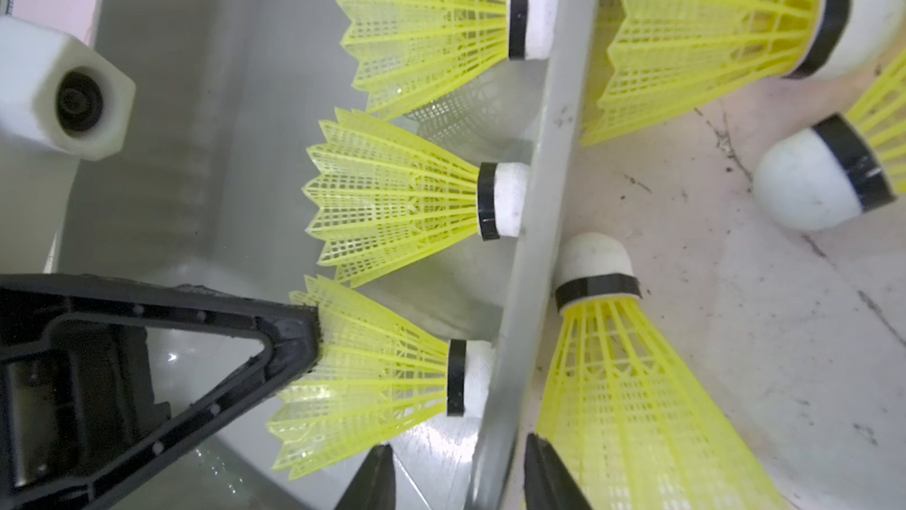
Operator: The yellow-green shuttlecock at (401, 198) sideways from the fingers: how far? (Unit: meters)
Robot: left 0.019
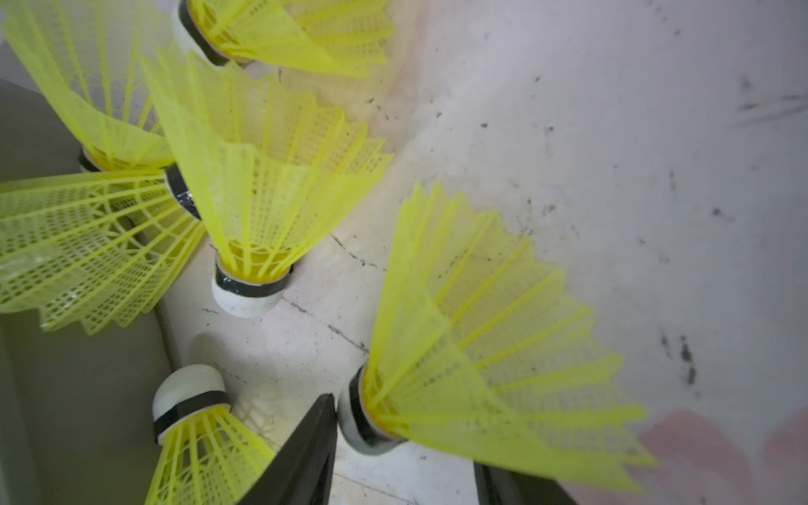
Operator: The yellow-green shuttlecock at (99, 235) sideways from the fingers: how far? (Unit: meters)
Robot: left 0.103
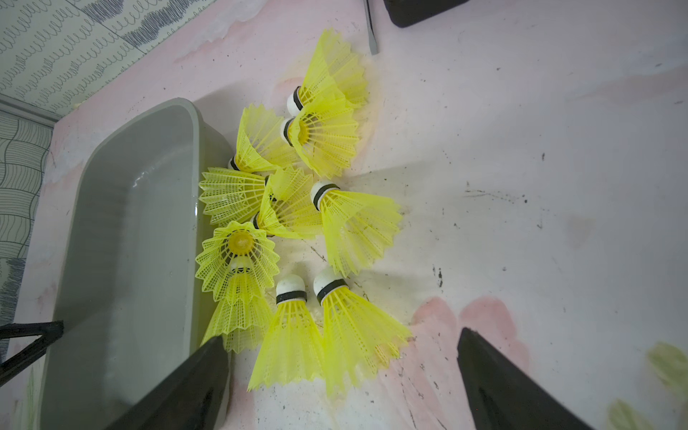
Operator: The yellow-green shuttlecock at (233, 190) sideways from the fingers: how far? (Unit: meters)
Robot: left 0.102
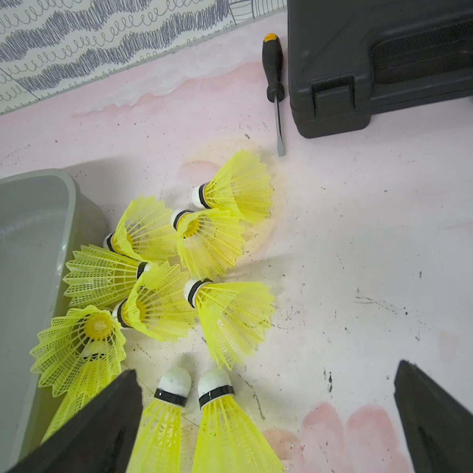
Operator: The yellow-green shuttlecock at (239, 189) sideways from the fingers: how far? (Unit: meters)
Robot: left 0.025
